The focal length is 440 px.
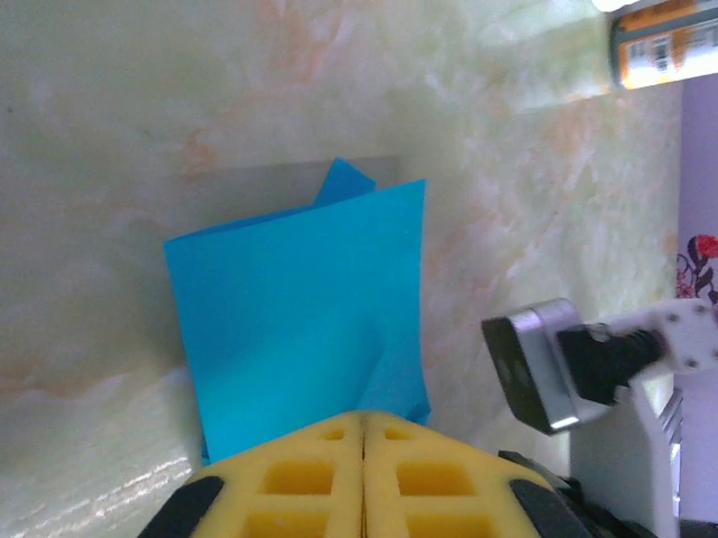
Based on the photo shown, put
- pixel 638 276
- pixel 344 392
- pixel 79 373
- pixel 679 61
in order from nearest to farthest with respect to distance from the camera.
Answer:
pixel 79 373
pixel 344 392
pixel 679 61
pixel 638 276

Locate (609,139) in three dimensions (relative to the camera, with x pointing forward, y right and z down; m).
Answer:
(0.331, 0.190, -0.098)

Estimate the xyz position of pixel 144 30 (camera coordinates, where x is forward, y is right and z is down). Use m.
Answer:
(0.105, -0.052, -0.057)

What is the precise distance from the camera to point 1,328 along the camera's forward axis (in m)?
0.090

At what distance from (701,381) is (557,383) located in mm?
576

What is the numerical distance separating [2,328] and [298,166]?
0.280 feet

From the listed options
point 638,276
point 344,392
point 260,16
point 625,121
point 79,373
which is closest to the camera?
point 79,373

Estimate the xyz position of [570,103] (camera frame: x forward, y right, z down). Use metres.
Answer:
(0.277, 0.134, -0.104)

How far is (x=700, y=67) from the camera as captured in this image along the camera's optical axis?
0.967ft

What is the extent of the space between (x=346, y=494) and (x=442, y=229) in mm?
145

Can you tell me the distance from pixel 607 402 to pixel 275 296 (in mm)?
105

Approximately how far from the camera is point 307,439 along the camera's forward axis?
0.077 meters

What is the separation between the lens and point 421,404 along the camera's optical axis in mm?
187

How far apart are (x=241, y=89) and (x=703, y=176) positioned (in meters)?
0.585

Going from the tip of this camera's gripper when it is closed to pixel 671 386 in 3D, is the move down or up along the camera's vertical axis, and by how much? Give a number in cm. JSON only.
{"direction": "down", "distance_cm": 11.5}

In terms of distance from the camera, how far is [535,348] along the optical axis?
142 mm

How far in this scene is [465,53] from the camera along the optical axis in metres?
0.195

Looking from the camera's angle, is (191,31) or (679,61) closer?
(191,31)

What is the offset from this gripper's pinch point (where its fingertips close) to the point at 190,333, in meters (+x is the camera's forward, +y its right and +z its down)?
(0.020, -0.045, -0.013)

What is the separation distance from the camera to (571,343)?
0.137 meters

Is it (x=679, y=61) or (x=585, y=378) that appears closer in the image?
(x=585, y=378)

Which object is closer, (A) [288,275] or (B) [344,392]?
(A) [288,275]

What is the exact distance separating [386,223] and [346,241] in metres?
0.019

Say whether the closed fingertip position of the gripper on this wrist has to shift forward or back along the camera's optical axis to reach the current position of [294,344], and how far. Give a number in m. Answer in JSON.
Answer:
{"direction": "forward", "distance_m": 0.043}

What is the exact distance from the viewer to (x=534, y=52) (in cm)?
24.0

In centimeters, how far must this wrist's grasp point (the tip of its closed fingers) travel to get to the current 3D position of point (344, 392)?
6.2

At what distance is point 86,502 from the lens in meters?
0.103
